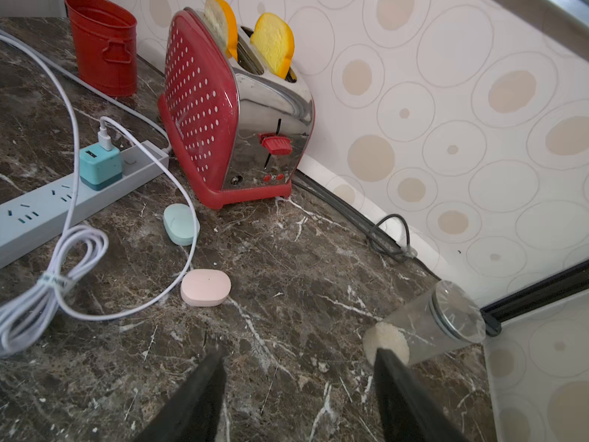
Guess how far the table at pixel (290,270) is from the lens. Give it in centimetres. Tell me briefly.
The table at pixel (290,270) sits 41.3 cm from the camera.
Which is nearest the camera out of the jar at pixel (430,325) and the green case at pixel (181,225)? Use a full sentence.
Measured from the camera, the closer of the jar at pixel (430,325) and the green case at pixel (181,225) is the jar.
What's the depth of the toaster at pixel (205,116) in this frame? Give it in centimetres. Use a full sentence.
From where the picture was taken, the toaster at pixel (205,116) is about 34.1 cm away.
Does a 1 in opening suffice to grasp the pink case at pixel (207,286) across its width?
No
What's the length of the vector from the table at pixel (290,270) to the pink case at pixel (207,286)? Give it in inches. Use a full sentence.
Taking depth into account, the table at pixel (290,270) and the pink case at pixel (207,286) are 5.6 in apart.
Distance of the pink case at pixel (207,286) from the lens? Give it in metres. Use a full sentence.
The z-distance from the camera to the pink case at pixel (207,286) is 0.312 m.
